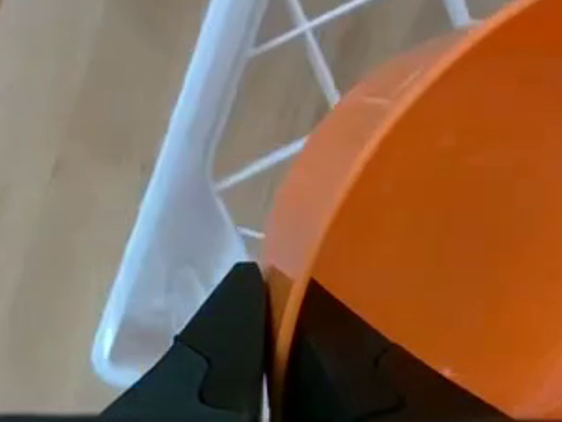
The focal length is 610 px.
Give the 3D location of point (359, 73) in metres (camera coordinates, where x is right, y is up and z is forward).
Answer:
(0.037, 0.067, 0.297)

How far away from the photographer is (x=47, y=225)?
0.28 meters

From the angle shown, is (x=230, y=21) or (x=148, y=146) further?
(x=148, y=146)

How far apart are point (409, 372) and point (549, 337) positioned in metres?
0.10

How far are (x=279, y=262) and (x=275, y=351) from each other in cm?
1.6

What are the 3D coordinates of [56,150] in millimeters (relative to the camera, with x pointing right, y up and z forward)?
(-107, 29, 277)

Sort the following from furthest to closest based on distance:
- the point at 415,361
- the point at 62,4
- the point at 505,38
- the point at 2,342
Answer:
the point at 2,342 > the point at 62,4 > the point at 505,38 > the point at 415,361

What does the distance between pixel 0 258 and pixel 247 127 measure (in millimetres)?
136

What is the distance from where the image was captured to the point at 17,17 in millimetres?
261

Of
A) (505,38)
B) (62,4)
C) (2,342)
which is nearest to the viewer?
(505,38)

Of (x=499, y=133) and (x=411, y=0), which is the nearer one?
(x=499, y=133)

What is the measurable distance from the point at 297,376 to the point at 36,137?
0.765 ft

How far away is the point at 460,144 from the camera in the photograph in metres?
0.13

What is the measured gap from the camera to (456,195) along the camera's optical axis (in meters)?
0.14

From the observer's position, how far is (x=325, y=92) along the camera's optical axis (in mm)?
296

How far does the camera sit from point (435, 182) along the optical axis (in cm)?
13.2

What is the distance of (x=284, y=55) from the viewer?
0.29 metres

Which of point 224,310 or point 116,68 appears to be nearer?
point 224,310

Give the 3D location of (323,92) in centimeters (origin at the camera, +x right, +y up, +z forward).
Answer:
(2.0, 5.8, 29.6)

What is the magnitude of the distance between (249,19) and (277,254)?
0.07 m

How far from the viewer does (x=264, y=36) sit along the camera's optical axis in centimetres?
28.5

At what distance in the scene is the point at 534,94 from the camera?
0.13 meters

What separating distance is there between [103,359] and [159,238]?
3.2cm
